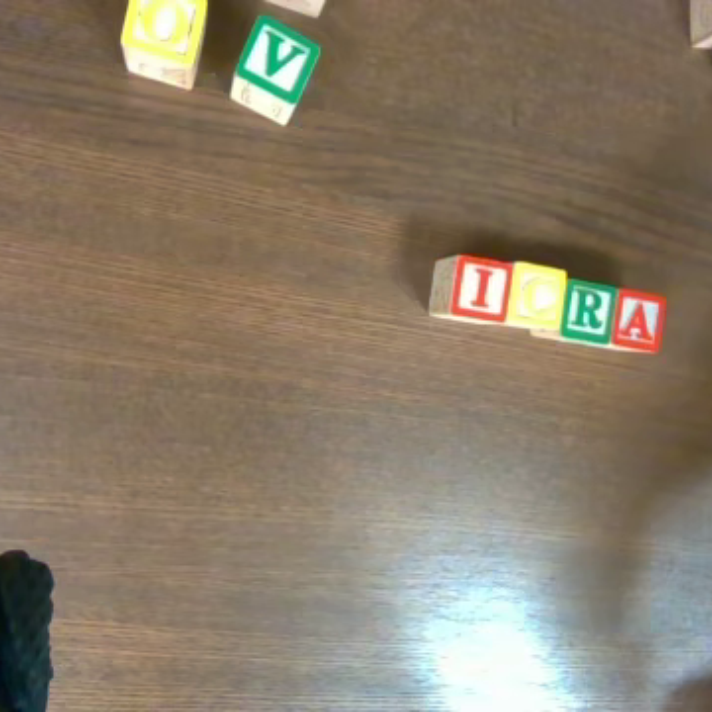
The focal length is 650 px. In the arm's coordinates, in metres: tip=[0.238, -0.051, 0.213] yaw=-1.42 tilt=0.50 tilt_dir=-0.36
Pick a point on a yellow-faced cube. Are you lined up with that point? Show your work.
Yellow-faced cube: at (538, 283)
Going straight down, the gripper lands at: (243, 414)
Error right in the picture ≈ 0.142 m
Error up in the picture ≈ 0.067 m
Picture right, in the arm's axes = (cos(yaw), sin(yaw)) = (cos(-1.42), sin(-1.42)) = (0.150, -0.989)
Picture up, in the arm's axes = (-sin(yaw), cos(yaw)) = (0.989, 0.150)
Move = error right * picture right + error up * picture up = 0.142 * (0.150, -0.989) + 0.067 * (0.989, 0.150) = (0.088, -0.130) m
New position = tip + move = (0.238, -0.051) + (0.088, -0.130) = (0.326, -0.181) m
Length of the move = sqrt(0.088^2 + (-0.130)^2) = 0.157 m
Lined up (within 0.02 m)? 0.157 >= 0.02, so no
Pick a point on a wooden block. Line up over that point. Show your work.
Wooden block: at (279, 56)
Going straight down, the gripper lands at: (243, 414)
Error right in the picture ≈ 0.011 m
Error up in the picture ≈ 0.161 m
Picture right, in the arm's axes = (cos(yaw), sin(yaw)) = (cos(-1.42), sin(-1.42)) = (0.150, -0.989)
Picture up, in the arm's axes = (-sin(yaw), cos(yaw)) = (0.989, 0.150)
Move = error right * picture right + error up * picture up = 0.011 * (0.150, -0.989) + 0.161 * (0.989, 0.150) = (0.161, 0.013) m
New position = tip + move = (0.238, -0.051) + (0.161, 0.013) = (0.399, -0.038) m
Length of the move = sqrt(0.161^2 + 0.013^2) = 0.162 m
Lined up before the move (within 0.02 m)? 0.162 >= 0.02, so no
